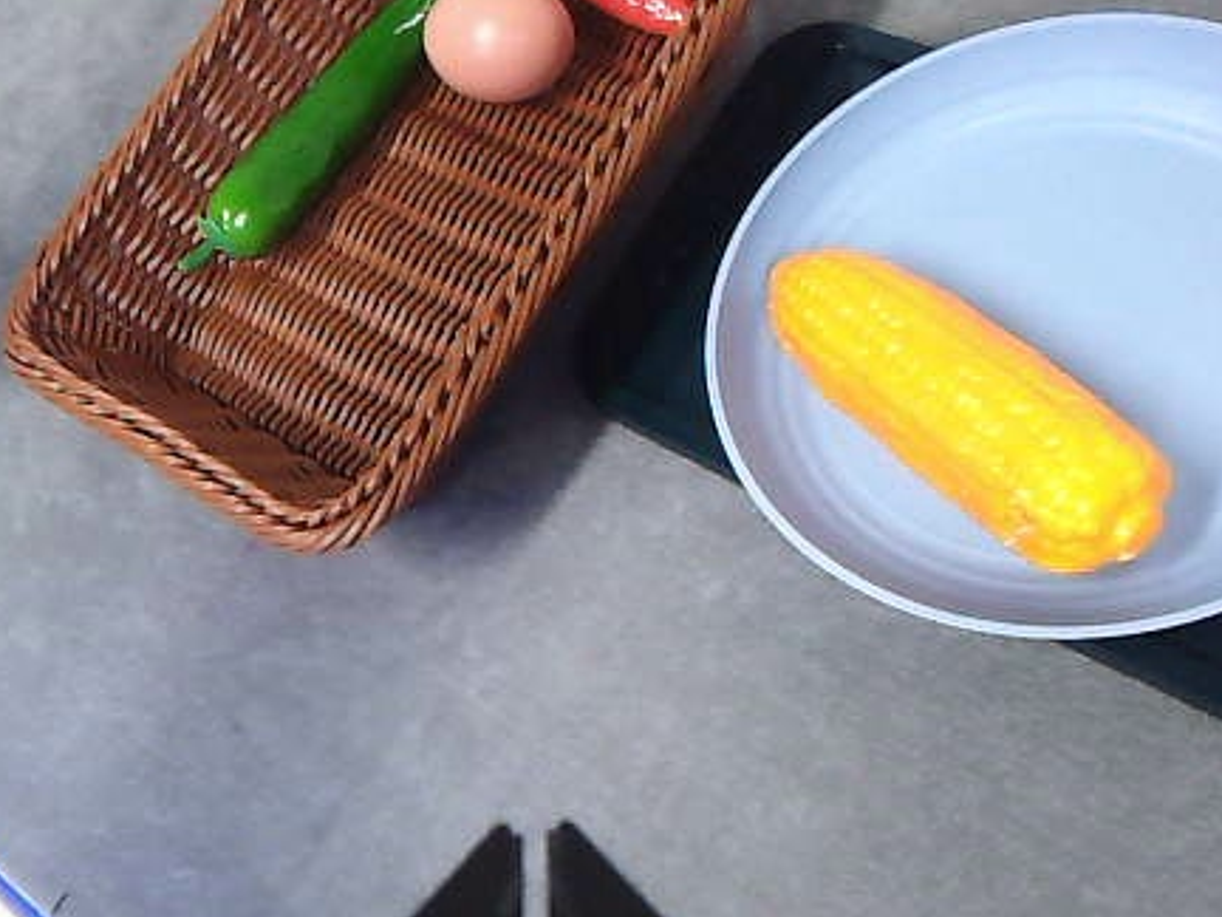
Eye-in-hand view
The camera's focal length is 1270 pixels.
Suppose the photo fades out column by column, beginning on the left. Is the brown wicker basket at column 301, row 380 gone before the middle of the picture?
Yes.
Turn this picture upside down. Is the green pepper at column 309, row 145 then on the right or left of the corn?
Right.
Suppose the image is mirrored so that its left and right trade places. Is the corn then on the right or left side?
Left.
If I add a logo on one half, which half makes it overlap the part of the brown wicker basket at column 301, row 380, right or left?
Left.
